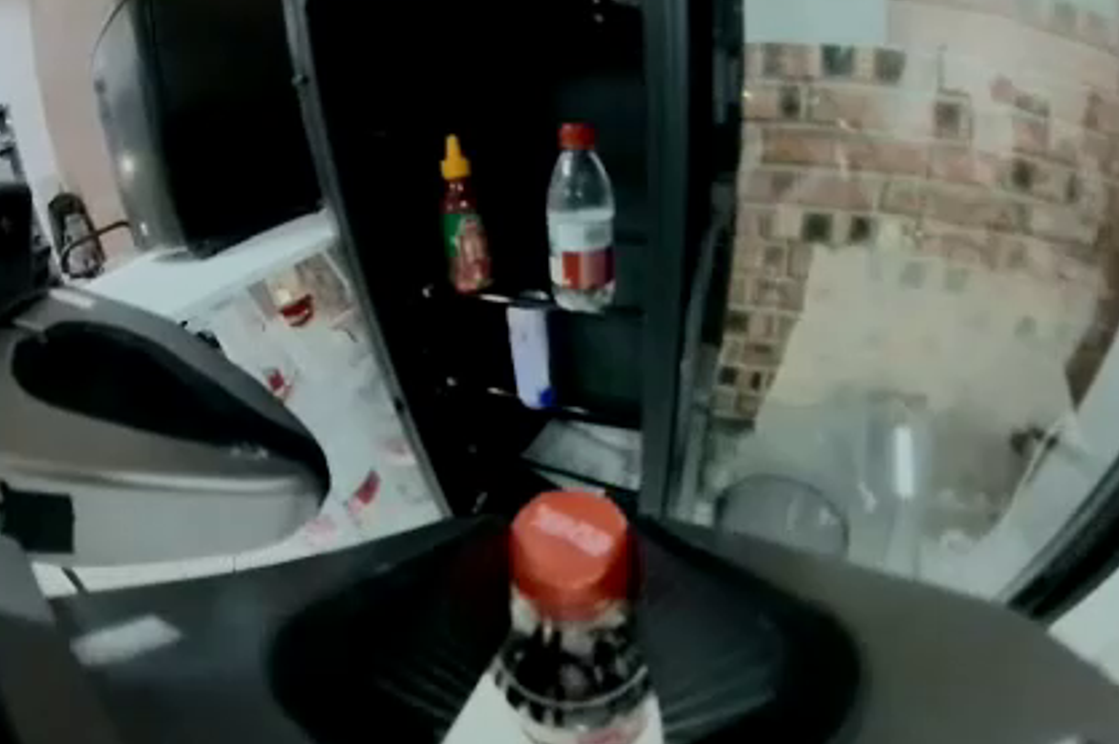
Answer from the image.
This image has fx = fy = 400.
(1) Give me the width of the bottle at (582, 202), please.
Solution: approx. 60 millimetres
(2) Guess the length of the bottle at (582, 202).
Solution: approx. 174 millimetres
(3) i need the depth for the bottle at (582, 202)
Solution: approx. 360 millimetres
